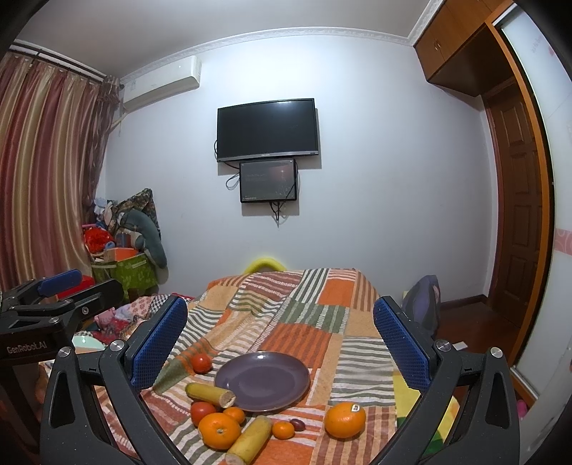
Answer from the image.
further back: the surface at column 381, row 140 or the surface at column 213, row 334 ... the surface at column 381, row 140
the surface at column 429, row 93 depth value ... 1.251 m
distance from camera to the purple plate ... 0.390 m
